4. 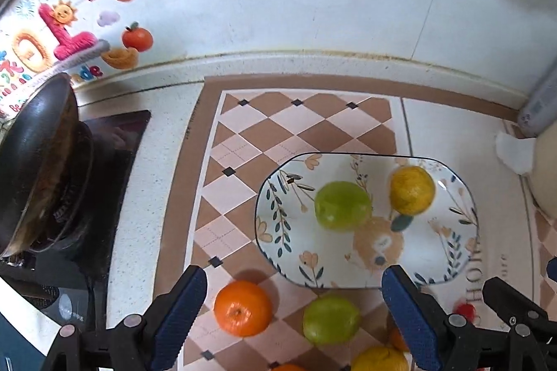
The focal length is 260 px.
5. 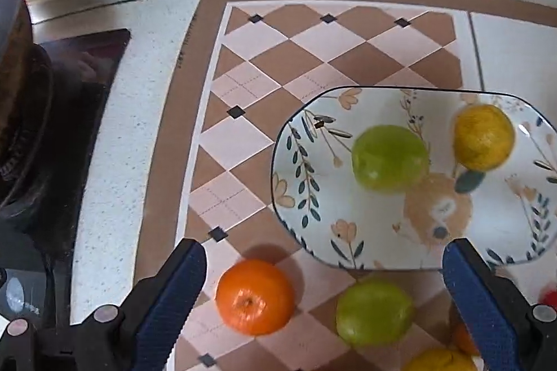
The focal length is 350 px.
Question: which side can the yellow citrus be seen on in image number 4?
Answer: Right

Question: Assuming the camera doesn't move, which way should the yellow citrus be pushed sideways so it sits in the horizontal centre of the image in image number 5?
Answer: Left

